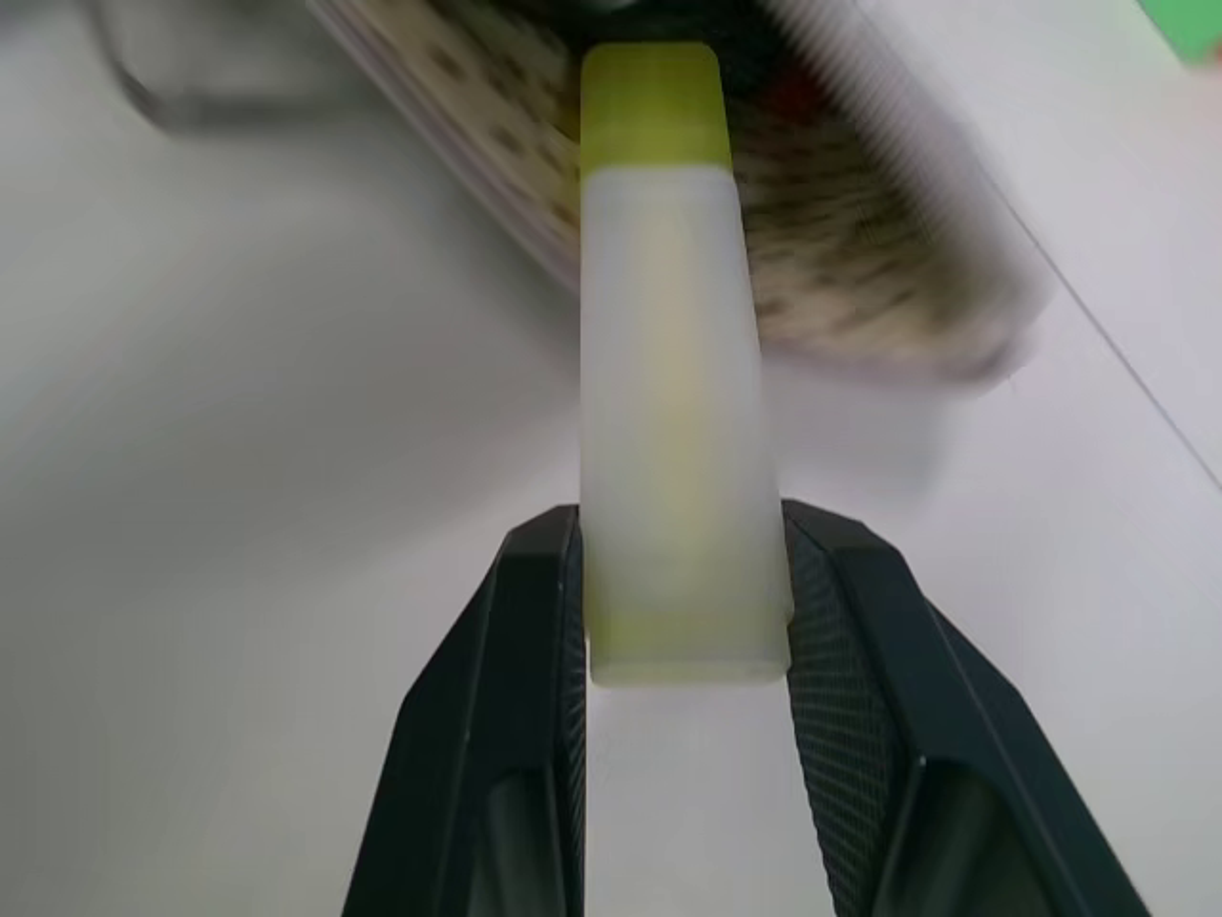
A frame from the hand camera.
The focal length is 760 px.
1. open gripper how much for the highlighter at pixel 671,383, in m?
roughly 0.023 m
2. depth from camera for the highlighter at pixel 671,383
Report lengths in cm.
Close to 9.4 cm.
